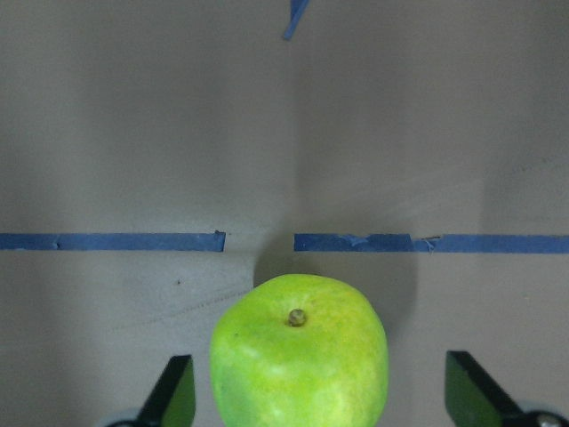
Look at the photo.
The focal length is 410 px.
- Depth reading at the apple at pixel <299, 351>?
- about 15.8cm
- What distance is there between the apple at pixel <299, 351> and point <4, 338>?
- about 20.0cm
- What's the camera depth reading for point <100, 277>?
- about 23.1cm
